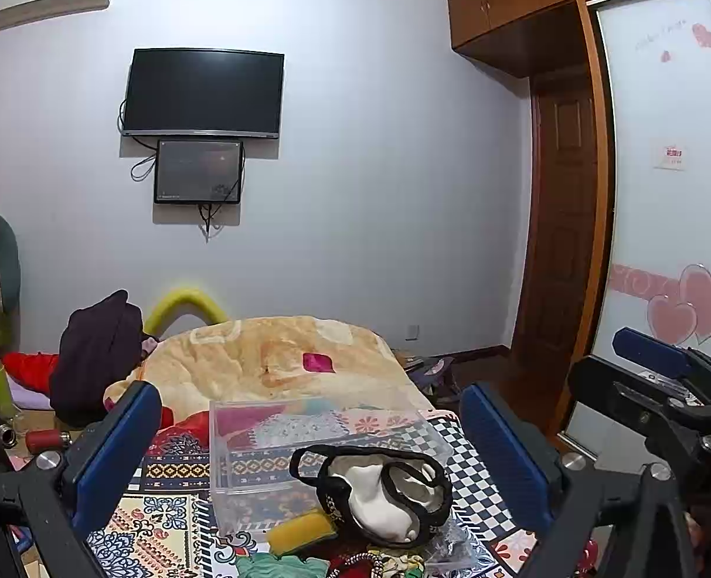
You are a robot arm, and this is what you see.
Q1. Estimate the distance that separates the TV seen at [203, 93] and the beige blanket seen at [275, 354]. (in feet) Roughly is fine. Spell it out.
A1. Four feet.

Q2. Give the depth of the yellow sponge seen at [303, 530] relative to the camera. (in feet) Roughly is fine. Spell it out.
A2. One foot.

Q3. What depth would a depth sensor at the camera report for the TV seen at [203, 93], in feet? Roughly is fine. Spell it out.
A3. Four feet.

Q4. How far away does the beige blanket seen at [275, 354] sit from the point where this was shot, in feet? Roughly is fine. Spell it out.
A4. Three feet.

